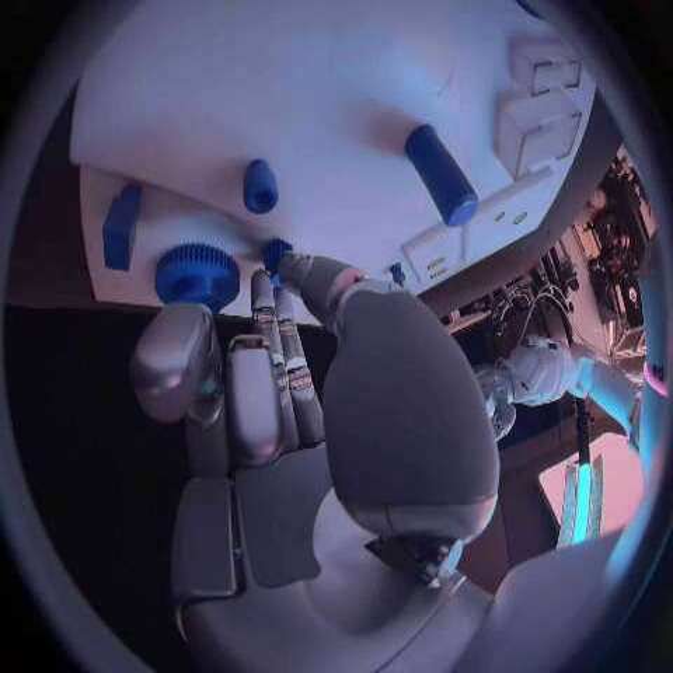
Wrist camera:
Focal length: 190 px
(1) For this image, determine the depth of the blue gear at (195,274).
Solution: 9.7 centimeters
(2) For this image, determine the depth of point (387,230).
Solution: 13.5 centimeters
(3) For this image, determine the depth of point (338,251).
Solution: 14.1 centimeters
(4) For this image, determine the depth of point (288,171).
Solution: 6.7 centimeters
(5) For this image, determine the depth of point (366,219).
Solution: 11.4 centimeters
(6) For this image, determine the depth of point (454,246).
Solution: 17.1 centimeters
